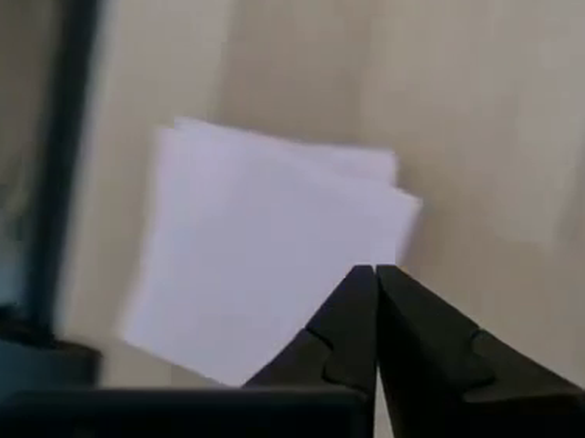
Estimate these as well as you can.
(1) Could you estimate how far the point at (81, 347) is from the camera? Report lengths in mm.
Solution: Approx. 190 millimeters.
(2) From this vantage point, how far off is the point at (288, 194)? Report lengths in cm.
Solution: Approx. 15.6 centimeters.
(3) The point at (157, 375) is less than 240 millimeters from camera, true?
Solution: Yes.
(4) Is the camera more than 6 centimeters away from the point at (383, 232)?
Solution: Yes.
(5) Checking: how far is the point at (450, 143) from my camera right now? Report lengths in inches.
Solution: Approx. 6.0 inches.
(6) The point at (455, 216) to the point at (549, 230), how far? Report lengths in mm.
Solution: Approx. 28 millimeters.
